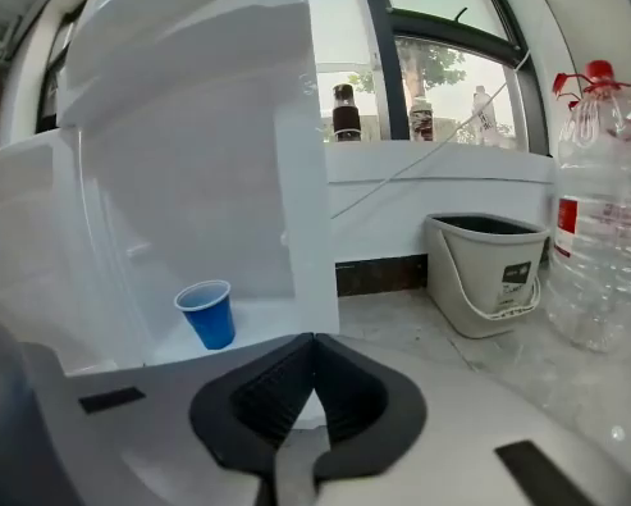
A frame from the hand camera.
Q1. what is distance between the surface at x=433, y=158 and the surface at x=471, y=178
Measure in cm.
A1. Approximately 11.9cm.

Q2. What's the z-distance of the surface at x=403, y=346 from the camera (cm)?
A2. About 29.6cm.

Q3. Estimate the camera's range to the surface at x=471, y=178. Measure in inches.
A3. About 14.8in.

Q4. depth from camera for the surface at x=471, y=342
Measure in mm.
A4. Close to 265mm.

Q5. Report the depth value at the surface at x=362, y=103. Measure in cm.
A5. Somewhere near 61.5cm.

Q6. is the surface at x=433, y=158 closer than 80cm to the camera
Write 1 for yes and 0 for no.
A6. 1

